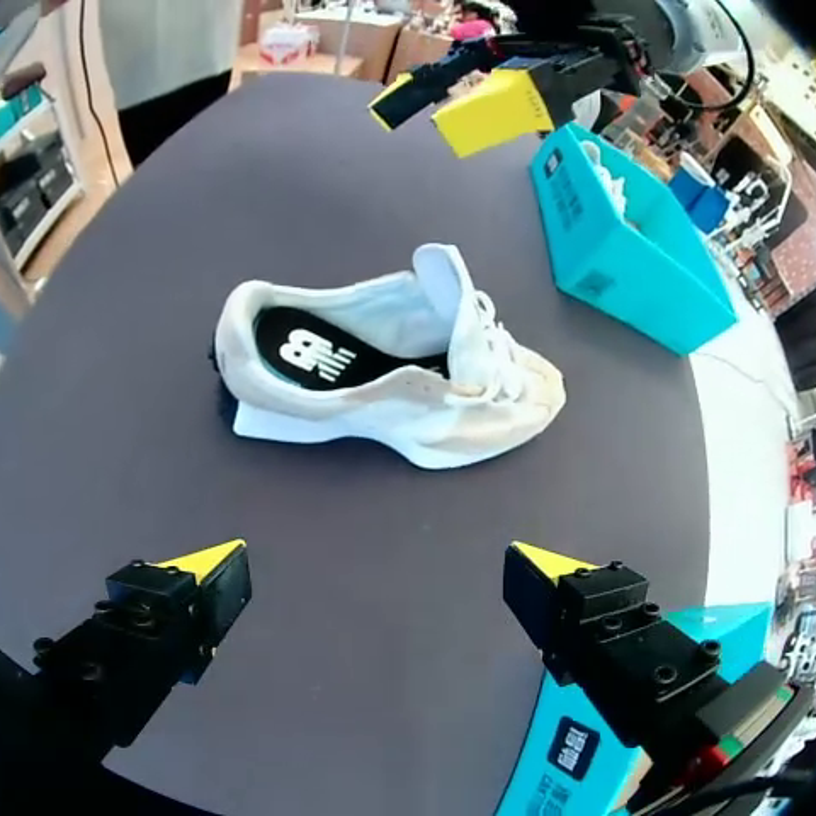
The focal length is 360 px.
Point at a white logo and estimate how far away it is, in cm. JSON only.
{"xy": [311, 352], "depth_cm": 23.3}
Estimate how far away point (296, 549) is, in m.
0.256
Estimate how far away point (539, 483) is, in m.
0.314
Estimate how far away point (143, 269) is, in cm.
30.5
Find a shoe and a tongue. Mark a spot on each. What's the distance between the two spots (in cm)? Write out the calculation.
Shoe: at (368, 332), depth ≈ 25.9 cm
Tongue: at (441, 267), depth ≈ 18.6 cm
Offset across the image ≈ 4.8 cm
Depth offset = 25.9 - 18.6 = 7.3 cm
Total distance = √(offset across the image² + depth offset²) = √(4.8² + 7.3²) = 8.7 cm
